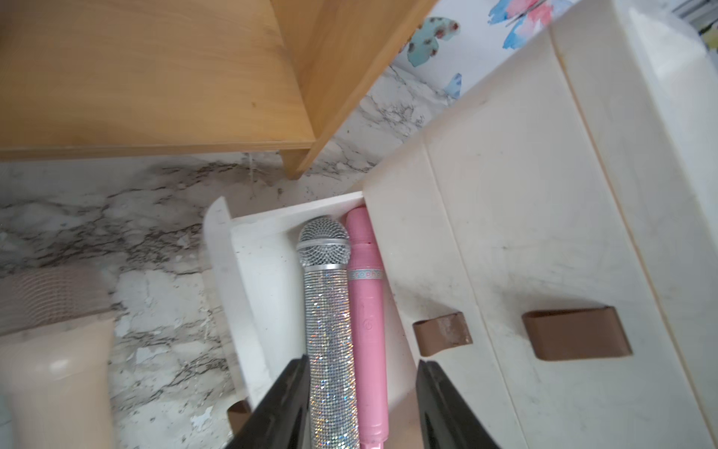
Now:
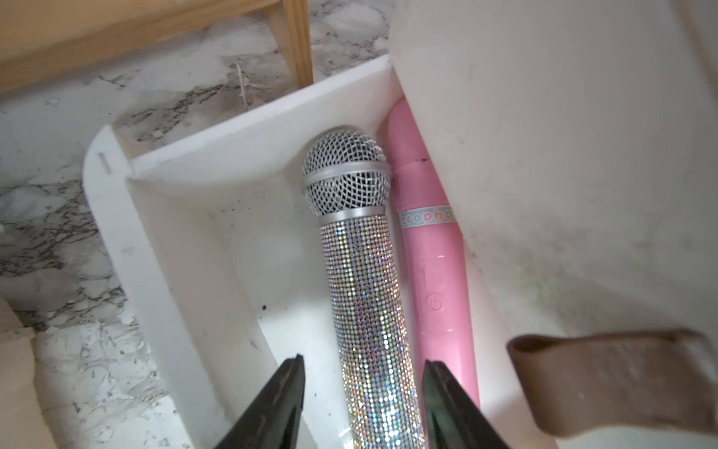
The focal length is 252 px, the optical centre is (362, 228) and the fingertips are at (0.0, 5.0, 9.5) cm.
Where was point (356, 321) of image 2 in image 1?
[324, 331]
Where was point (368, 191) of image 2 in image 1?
[342, 255]
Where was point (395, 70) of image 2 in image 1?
[364, 199]
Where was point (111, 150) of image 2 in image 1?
[223, 210]
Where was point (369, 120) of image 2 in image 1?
[339, 214]
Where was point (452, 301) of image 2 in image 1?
[377, 325]
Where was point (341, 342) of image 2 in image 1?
[313, 341]
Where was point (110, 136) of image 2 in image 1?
[223, 202]
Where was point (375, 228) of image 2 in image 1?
[340, 277]
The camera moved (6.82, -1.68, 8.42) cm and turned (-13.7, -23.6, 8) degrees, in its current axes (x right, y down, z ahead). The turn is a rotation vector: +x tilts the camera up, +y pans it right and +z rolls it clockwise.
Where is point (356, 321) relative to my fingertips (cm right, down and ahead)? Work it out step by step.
Same point in image 1: (324, 331)
Lens distortion: small
Without the rotation = (324, 331) rotated by (13.7, 23.6, -8) degrees = (439, 264)
Disparity in x = 439 − 356 = 83 px
Pixels from centre = 439 − 362 = 77 px
Depth = (focal length × move right − pixels from centre × move ahead) ÷ disparity = (252 × 6.82 − 77 × 8.42) ÷ 83 = (1718.64 − 648.34) ÷ 83 = 1070.3 ÷ 83 = 12.9 cm
Right of the camera ≈ -0.3 cm
Down from the camera ≈ 4.4 cm
From the fingertips = (right, down, depth) − fingertips = (-0.3, 4.4, 12.9) − (0.0, 5.0, 9.5) = (-0.3, -0.6, 3.4) cm
Would the fingertips close on that exact spot? no
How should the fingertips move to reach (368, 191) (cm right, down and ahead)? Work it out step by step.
Same point in image 1: (342, 255)
Lens distortion: small
Without the rotation = (342, 255) rotated by (13.7, 23.6, -8) degrees = (449, 189)
Disparity in x = 449 − 368 = 81 px
Pixels from centre = 449 − 362 = 87 px
Depth = (focal length × move right − pixels from centre × move ahead) ÷ disparity = (252 × 6.82 − 87 × 8.42) ÷ 81 = (1718.64 − 732.54) ÷ 81 = 986.1 ÷ 81 = 12.2 cm
Right of the camera = (x − centre x) × depth ÷ focal length = (368 − 362) × 12.2 ÷ 252 = 0.3 cm
Down from the camera = (y − centre y) × depth ÷ focal length = (191 − 228) × 12.2 ÷ 252 = -1.8 cm
From the fingertips = (right, down, depth) − fingertips = (0.3, -1.8, 12.2) − (0.0, 5.0, 9.5) = (0.3, -6.8, 2.7) cm
Would the fingertips close on that exact spot? no
